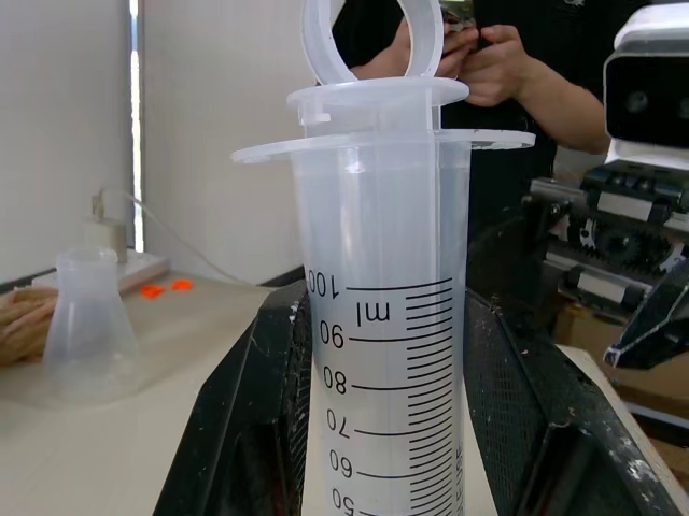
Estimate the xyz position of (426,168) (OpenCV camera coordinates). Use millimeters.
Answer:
(16, -17, 81)

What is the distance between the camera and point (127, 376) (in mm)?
403

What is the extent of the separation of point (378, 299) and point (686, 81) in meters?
0.148

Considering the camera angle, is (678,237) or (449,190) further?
(678,237)

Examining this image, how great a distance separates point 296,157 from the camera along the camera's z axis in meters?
0.087

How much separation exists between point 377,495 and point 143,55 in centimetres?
106.5

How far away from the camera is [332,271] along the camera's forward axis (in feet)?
0.287

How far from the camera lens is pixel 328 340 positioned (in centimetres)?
9.1

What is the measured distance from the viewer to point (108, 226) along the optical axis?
0.619 meters

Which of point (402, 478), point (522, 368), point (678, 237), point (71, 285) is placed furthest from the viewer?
point (71, 285)

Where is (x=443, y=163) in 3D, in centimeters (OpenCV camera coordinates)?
(1.9, -1.8, 8.3)

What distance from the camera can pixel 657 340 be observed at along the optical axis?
0.106 m

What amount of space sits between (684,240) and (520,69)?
0.477 meters

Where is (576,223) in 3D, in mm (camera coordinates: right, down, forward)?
(93, -14, 168)

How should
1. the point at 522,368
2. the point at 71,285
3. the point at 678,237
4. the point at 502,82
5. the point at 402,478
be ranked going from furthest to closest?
the point at 502,82 → the point at 71,285 → the point at 678,237 → the point at 402,478 → the point at 522,368

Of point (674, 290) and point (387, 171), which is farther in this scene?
point (674, 290)

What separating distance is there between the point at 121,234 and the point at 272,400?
0.668m

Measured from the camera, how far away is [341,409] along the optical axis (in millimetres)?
92

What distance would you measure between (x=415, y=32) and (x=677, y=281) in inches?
3.63

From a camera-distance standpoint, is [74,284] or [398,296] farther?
[74,284]

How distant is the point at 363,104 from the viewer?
0.273 ft

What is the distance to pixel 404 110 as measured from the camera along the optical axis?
0.084 m

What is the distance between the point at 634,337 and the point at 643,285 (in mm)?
53
